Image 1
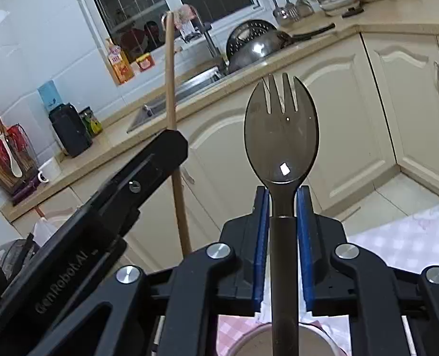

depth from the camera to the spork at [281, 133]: 12.7 cm
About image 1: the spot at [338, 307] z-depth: 7.0 cm
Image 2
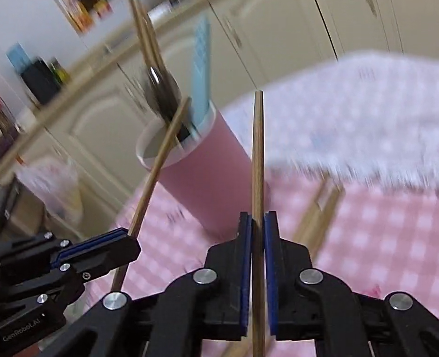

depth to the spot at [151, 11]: 138.5 cm
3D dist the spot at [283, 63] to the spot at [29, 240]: 123.8 cm
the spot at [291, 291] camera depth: 8.0 cm
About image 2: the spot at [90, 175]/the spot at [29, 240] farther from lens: the spot at [90, 175]
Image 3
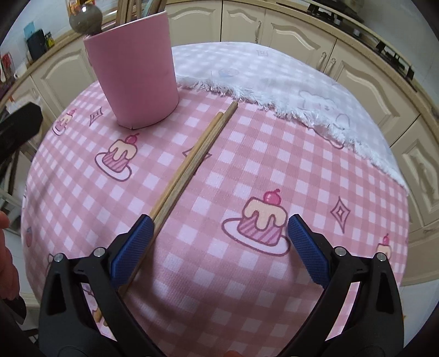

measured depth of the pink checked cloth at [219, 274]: 10.3 cm
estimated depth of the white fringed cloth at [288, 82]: 21.1 cm
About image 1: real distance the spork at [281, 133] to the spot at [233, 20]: 155.4 cm
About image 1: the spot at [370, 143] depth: 116.5 cm
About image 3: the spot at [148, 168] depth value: 14.1 cm
